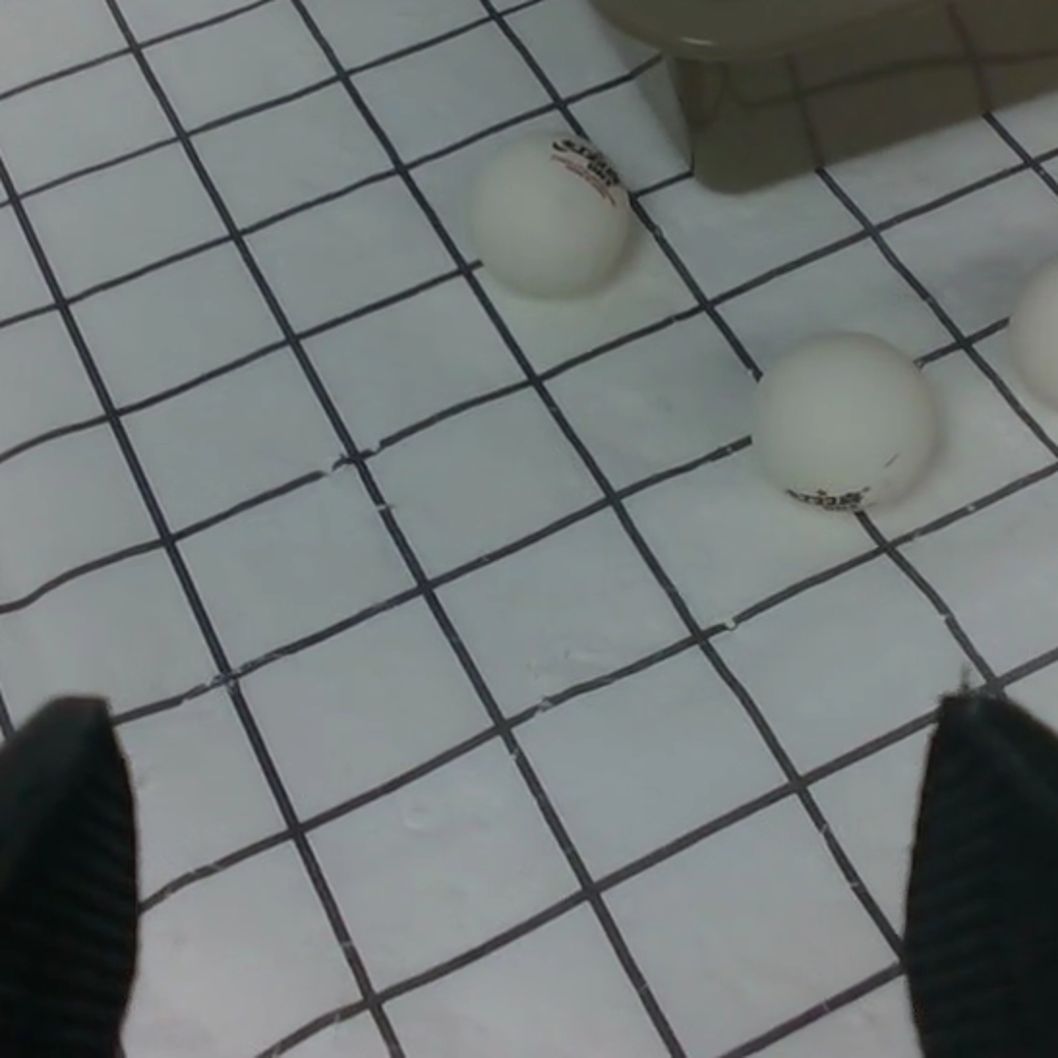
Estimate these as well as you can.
Prompt: I'm about to grab the table tennis ball at (x=842, y=397). How wide is it?
Response: 4.1cm

